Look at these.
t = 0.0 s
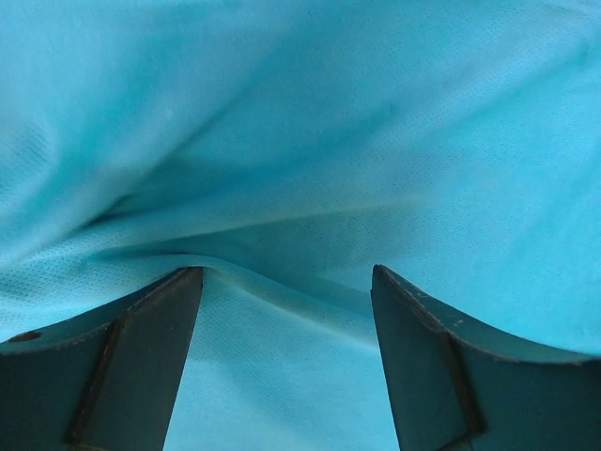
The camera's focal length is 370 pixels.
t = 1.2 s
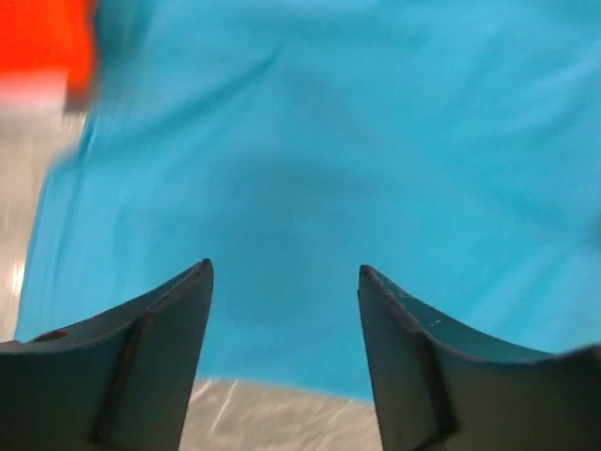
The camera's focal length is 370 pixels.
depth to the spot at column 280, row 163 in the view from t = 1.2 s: 272 mm.
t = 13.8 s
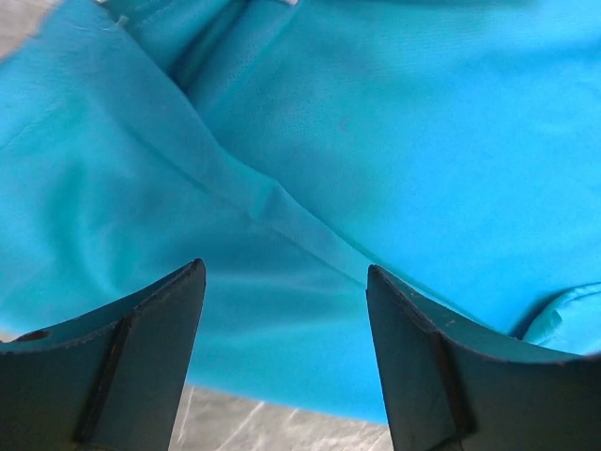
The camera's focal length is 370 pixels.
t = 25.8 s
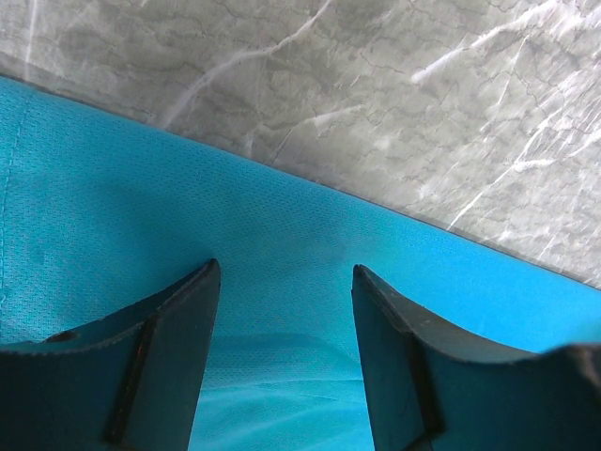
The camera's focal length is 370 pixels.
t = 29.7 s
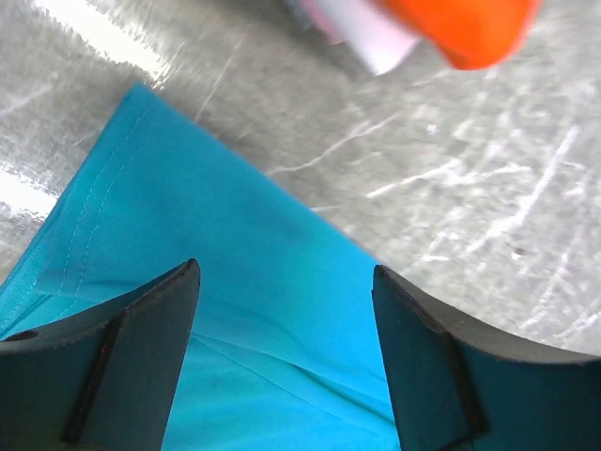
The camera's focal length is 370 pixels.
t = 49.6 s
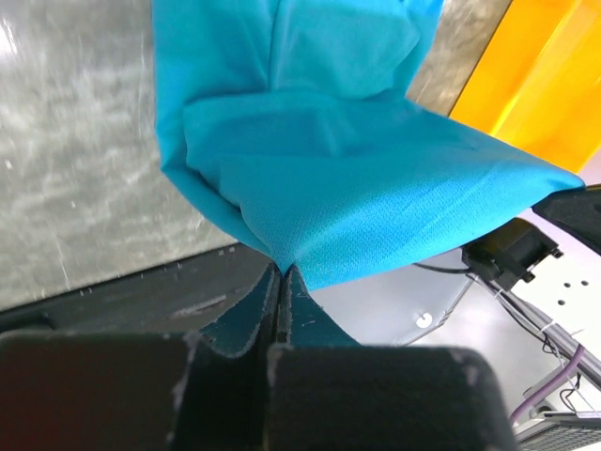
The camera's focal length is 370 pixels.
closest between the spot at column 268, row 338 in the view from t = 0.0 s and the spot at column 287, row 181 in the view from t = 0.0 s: The spot at column 287, row 181 in the view from t = 0.0 s.
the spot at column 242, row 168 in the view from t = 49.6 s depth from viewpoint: 206 mm.
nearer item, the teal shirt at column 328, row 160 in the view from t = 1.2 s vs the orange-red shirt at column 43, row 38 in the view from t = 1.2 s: The orange-red shirt.
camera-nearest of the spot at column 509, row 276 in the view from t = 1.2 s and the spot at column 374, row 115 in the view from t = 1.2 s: The spot at column 374, row 115 in the view from t = 1.2 s.
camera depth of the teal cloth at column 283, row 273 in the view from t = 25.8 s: 164 mm.
